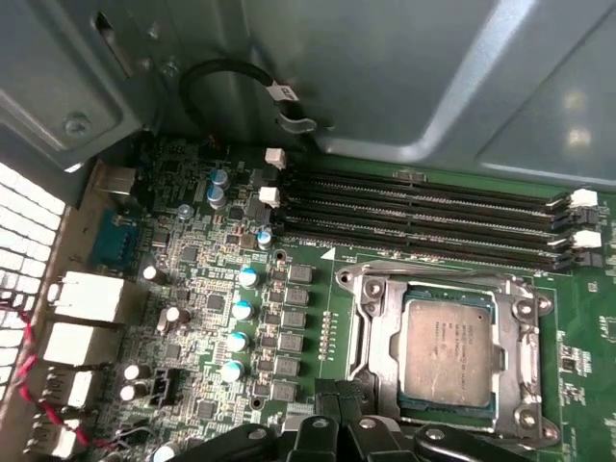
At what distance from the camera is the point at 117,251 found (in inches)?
6.93

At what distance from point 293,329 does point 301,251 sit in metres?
0.037

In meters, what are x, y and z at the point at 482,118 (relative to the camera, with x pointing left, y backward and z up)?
(-0.072, -0.156, 0.049)

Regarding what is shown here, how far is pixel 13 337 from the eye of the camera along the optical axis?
0.430ft

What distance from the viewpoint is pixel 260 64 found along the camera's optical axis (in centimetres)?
14.7

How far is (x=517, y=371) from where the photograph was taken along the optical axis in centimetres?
16.4

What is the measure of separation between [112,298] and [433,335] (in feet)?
0.440

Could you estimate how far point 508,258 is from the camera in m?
0.182

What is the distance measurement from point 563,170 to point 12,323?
24.4 cm

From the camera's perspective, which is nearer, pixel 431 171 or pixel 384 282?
pixel 384 282

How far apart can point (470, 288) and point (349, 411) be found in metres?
0.089

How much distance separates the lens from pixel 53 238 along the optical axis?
144 mm

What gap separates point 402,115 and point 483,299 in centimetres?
9.2

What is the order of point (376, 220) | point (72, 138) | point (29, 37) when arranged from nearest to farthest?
point (29, 37), point (72, 138), point (376, 220)

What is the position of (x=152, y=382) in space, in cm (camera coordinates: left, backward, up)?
(6.4, -15.6, -6.0)

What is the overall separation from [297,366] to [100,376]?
3.25 inches

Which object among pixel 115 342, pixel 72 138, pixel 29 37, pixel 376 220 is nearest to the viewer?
pixel 29 37

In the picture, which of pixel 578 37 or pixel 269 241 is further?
pixel 269 241

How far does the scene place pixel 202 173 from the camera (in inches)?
7.65

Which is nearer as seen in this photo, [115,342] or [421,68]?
[421,68]

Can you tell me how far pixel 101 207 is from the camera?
0.563 ft

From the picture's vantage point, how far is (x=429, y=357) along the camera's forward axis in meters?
0.164

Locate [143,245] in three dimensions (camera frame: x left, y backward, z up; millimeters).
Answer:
(79, -182, -5)
